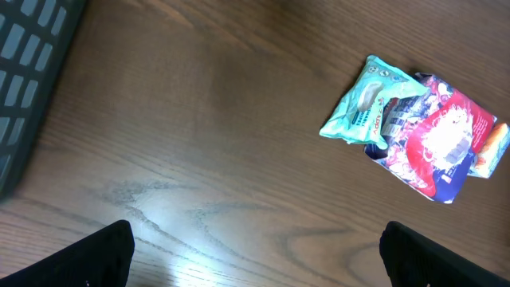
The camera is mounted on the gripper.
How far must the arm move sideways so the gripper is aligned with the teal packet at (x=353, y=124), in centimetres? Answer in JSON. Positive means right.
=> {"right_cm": 11.8}
